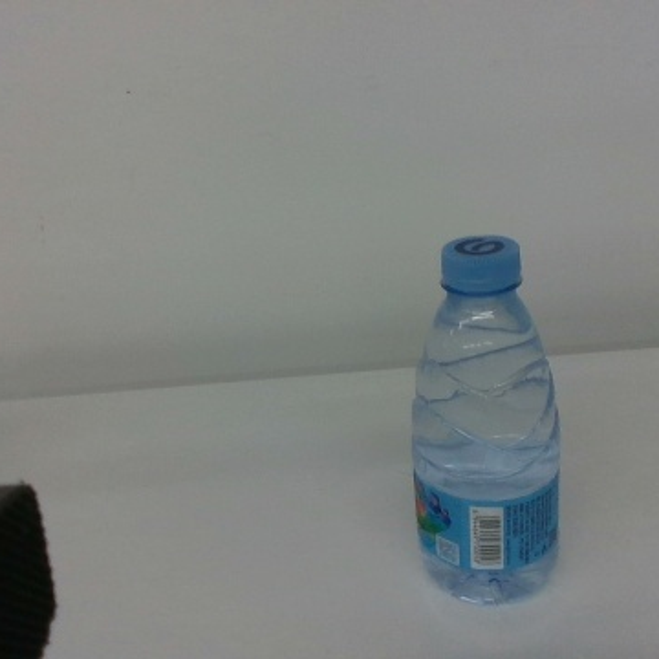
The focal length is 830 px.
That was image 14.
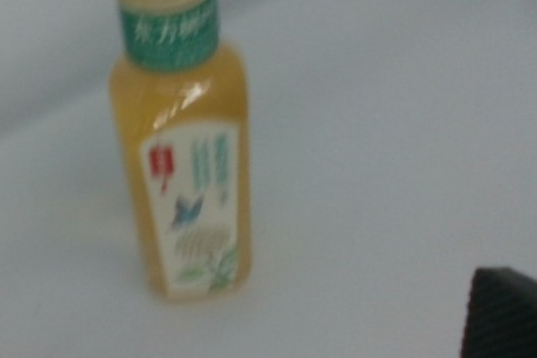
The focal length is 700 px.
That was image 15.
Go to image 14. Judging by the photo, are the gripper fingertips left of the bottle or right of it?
left
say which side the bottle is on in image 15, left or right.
left
